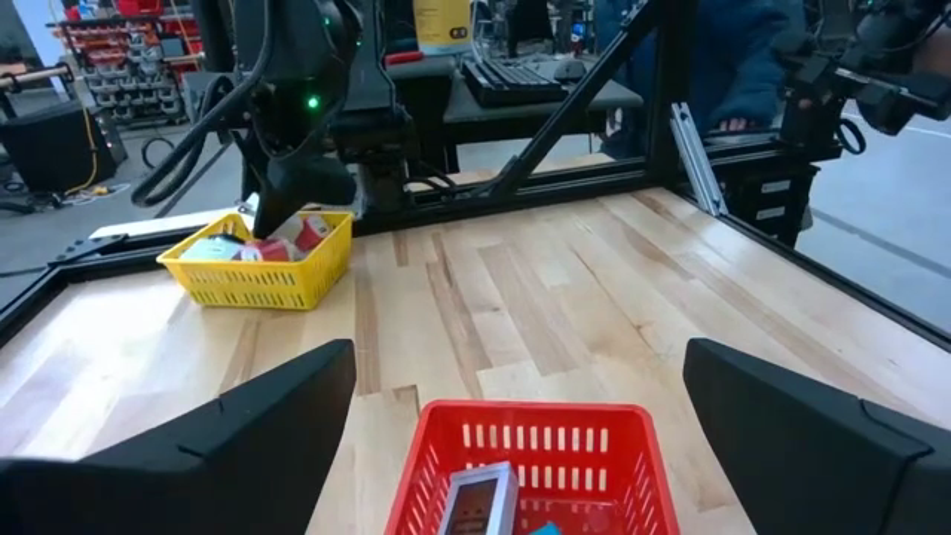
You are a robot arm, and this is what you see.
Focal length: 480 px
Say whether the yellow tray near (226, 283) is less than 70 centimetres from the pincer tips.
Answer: Yes
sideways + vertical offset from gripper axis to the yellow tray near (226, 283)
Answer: Left 23.9 centimetres, down 10.1 centimetres
